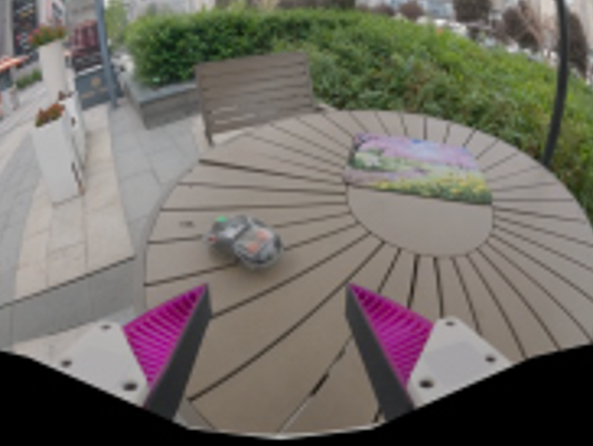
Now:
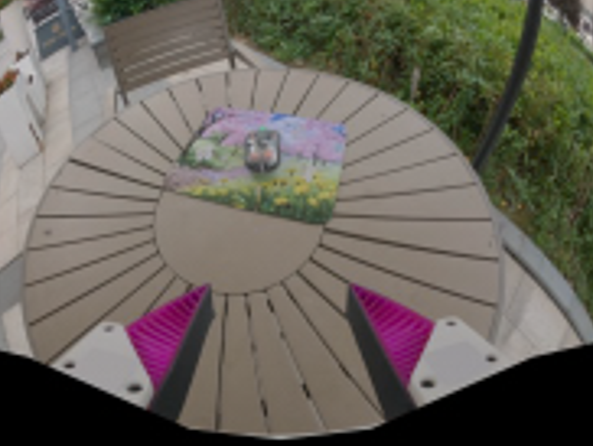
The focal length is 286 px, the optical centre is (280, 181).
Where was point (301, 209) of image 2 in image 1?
[471, 197]
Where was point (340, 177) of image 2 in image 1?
[484, 177]
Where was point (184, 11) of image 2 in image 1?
[274, 64]
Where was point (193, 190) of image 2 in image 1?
[379, 185]
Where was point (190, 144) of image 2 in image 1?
[353, 155]
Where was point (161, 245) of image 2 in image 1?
[369, 227]
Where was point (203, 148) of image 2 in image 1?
[368, 157]
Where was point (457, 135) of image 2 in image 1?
hidden
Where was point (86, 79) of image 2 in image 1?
[130, 136]
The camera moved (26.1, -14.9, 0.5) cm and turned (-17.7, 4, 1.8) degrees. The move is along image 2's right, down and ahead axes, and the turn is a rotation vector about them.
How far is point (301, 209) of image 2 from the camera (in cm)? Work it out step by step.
Match in image 1: (471, 197)
Lens distortion: too large to triangulate
Estimated depth ≈ 40.2 cm
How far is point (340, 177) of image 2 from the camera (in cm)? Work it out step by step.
Match in image 1: (484, 177)
Lens distortion: too large to triangulate
Estimated depth ≈ 44.0 cm
